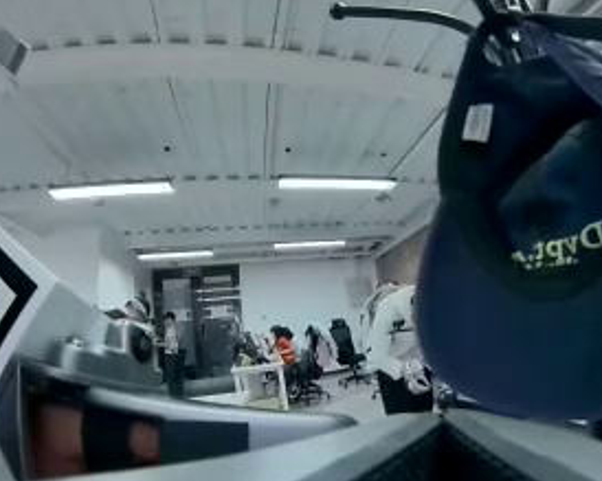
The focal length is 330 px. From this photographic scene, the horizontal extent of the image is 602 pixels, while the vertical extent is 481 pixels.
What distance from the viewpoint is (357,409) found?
393.0 cm

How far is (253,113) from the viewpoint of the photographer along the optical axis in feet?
9.289

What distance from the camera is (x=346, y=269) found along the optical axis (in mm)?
5644

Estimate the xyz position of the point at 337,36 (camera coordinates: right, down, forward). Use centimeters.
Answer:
(14.4, -129.6, 198.9)

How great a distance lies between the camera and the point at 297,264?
18.307ft

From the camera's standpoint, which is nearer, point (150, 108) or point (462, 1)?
point (462, 1)

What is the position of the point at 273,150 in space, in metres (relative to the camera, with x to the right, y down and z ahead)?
(-0.297, -0.888, 3.442)

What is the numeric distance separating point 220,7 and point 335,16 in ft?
6.058

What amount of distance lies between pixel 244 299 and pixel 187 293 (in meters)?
1.243

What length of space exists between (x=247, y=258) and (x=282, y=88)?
3.584 meters

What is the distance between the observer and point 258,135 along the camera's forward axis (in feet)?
10.363

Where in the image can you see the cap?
[550, 240]

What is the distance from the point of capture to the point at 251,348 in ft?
12.945

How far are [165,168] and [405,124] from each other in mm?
2502

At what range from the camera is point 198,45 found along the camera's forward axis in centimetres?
207.1

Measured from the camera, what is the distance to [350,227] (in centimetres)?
544.2

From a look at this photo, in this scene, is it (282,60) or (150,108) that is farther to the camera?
(150,108)
